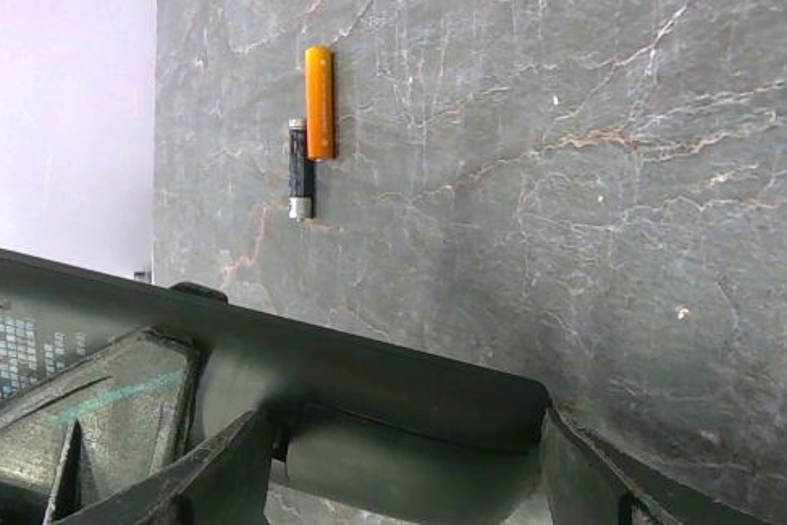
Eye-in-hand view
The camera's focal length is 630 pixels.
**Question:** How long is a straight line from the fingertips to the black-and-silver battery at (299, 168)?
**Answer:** 16.0 cm

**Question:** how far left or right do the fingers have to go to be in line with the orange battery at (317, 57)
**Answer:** Left by 3.3 cm

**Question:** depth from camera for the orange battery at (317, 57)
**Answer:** 24.6 cm

